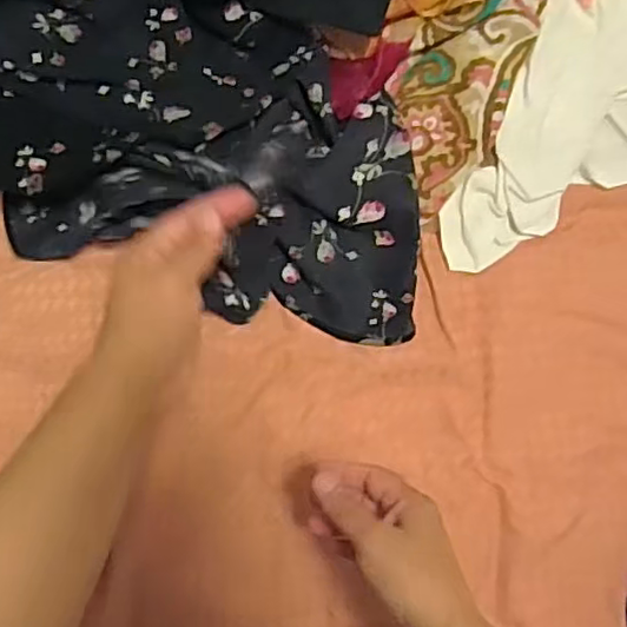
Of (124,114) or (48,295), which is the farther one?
(48,295)

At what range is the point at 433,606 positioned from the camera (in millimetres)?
420

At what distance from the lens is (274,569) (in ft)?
1.954

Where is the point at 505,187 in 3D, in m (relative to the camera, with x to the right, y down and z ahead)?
(0.149, -0.103, 0.608)

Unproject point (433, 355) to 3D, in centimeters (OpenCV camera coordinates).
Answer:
(9.2, 3.4, 60.7)

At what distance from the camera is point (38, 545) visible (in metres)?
0.309

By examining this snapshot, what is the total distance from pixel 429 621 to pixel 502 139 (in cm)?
37.0

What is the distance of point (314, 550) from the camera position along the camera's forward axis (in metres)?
0.601

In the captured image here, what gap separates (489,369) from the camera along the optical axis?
24.43 inches

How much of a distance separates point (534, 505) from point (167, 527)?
297mm

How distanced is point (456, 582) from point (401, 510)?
0.167 feet

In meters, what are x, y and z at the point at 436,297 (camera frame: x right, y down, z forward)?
(0.096, -0.014, 0.609)

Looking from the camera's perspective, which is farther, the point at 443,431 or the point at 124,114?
the point at 443,431

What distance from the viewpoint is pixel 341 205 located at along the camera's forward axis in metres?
0.564

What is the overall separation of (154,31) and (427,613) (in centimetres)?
43.0

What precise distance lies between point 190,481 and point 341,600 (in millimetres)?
158

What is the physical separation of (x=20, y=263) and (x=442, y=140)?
35.7 centimetres

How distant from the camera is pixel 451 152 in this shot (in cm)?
57.5

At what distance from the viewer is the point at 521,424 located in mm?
619

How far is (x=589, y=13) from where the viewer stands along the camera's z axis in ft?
1.954
